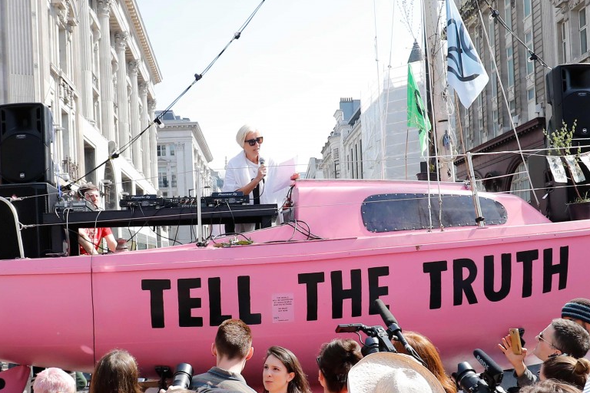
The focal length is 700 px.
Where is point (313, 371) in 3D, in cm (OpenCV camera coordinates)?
(21, 203, 802)

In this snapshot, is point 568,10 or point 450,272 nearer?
point 450,272

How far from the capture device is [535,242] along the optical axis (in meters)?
7.70

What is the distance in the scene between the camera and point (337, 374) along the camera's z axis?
368cm

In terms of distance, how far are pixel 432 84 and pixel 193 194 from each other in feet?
13.5

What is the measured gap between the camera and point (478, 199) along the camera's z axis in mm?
8004

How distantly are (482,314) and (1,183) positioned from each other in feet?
19.3

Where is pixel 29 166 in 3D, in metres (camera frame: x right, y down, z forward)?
(-3.28, -0.36, 8.55)

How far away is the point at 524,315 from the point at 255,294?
3.04m

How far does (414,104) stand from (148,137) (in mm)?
40483

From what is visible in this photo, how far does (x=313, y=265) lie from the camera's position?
7.49 metres

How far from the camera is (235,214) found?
8.28 metres

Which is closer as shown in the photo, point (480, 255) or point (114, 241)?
point (480, 255)

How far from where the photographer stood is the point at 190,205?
840 centimetres

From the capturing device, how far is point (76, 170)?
2855cm

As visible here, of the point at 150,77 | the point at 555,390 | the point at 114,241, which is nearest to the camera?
the point at 555,390

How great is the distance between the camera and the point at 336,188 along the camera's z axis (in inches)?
321

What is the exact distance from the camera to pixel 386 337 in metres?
3.50

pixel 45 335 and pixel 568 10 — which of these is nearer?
pixel 45 335

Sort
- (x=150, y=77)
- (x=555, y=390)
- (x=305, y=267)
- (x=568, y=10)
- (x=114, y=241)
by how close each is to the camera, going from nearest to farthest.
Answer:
(x=555, y=390)
(x=305, y=267)
(x=114, y=241)
(x=568, y=10)
(x=150, y=77)

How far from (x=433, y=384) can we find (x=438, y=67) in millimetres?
8858

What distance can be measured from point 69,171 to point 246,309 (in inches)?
856

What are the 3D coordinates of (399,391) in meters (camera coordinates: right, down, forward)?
(0.43, 0.80, 2.85)
